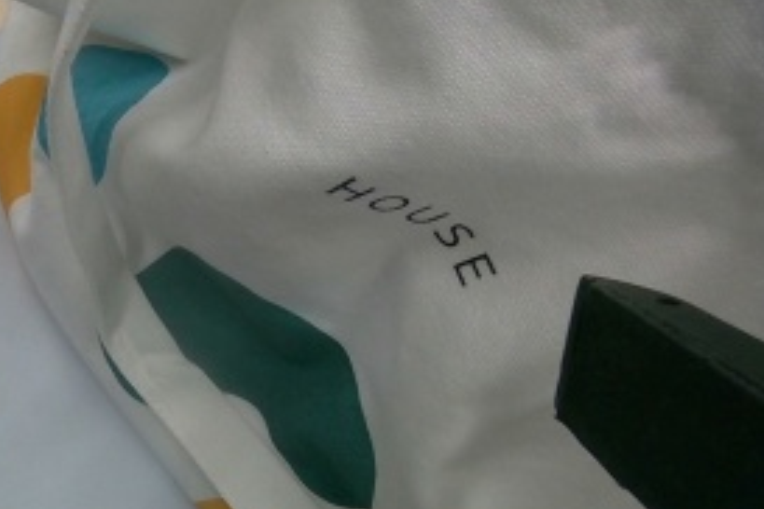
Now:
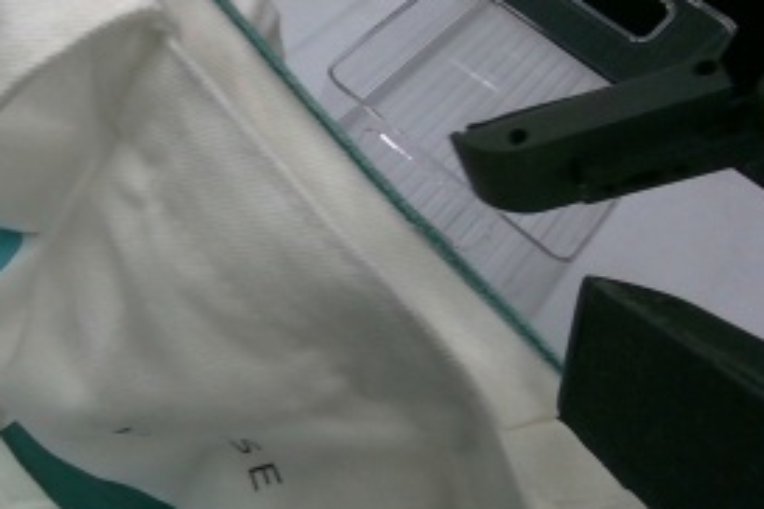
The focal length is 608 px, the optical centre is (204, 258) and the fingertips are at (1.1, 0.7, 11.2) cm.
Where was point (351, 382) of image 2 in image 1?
[665, 71]
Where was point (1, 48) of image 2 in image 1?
out of view
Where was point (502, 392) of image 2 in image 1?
out of view
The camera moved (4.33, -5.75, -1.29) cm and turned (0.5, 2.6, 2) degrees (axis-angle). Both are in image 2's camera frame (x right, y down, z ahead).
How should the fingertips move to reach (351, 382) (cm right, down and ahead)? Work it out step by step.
Match in image 1: (665, 71)
Lens distortion: small
With the camera's turn undone = (665, 71) rotated by (-0.5, -2.6, -2) degrees = (615, 68)
Parallax in y = 68 - 382 = -314 px
Pixels from centre = 68 - 258 = -190 px
Depth = (focal length * move down - pixels from centre * move ahead) / parallax = (608 * (-5.75) - (-190) * (-1.29)) / (-314) = (-3496 - 245.1) / (-314) = -3741.1 / (-314) = 11.9 cm
Right of the camera = (x - centre x) * depth / focal length = (351 - 204) * 11.9 / 608 = 2.9 cm
Down from the camera = (y - centre y) * depth / focal length = (382 - 258) * 11.9 / 608 = 2.4 cm
Offset = (right, down, depth) - fingertips = (2.9, 2.4, 11.9) - (1.1, 0.7, 11.2) = (1.8, 1.7, 0.7) cm
Between the fingers? no
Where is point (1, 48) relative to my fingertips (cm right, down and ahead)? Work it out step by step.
Match in image 1: out of view, so can't triangulate
Estimated depth ~ 10.1 cm
Right of the camera = (x - centre x) * depth / focal length = (1 - 204) * 10.1 / 608 = -3.4 cm
Down from the camera = (y - centre y) * depth / focal length = (48 - 258) * 10.1 / 608 = -3.5 cm
Offset = (right, down, depth) - fingertips = (-3.4, -3.5, 10.1) - (1.1, 0.7, 11.2) = (-4.5, -4.2, -1.1) cm
Between the fingers? no
